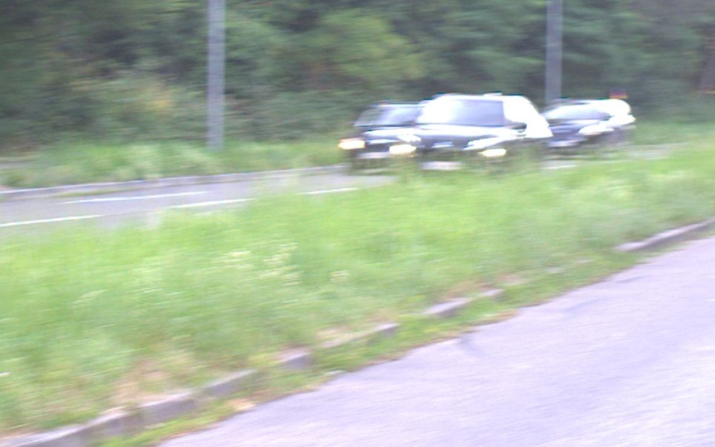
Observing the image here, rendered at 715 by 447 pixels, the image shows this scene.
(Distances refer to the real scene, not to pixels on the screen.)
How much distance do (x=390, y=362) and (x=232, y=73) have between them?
166 ft

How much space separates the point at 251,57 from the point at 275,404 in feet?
174

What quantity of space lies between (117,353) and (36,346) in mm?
559

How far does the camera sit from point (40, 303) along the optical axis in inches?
487

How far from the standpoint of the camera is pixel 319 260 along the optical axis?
1667cm

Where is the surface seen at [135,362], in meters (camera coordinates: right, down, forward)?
(-1.07, 0.66, 12.35)

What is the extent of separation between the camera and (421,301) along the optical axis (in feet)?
57.4

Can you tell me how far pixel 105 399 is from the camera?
11.9 m

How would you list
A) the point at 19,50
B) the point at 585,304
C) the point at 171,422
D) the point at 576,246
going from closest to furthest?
1. the point at 171,422
2. the point at 585,304
3. the point at 576,246
4. the point at 19,50

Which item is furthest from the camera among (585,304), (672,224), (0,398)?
(672,224)

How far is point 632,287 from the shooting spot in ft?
70.9

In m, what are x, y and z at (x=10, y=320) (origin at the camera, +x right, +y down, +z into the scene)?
(-1.61, 0.45, 11.95)

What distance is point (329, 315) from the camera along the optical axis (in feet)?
51.0

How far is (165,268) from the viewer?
1586cm

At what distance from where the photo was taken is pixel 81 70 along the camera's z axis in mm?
55975

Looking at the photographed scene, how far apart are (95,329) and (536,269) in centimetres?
884

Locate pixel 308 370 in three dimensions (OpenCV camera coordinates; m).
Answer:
(-0.28, 0.81, 14.31)

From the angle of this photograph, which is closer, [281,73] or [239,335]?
[239,335]

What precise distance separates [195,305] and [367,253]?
402cm

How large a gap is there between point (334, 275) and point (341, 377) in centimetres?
266

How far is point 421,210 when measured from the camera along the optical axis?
71.8ft

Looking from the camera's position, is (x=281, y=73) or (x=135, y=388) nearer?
(x=135, y=388)

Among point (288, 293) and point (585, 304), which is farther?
point (585, 304)
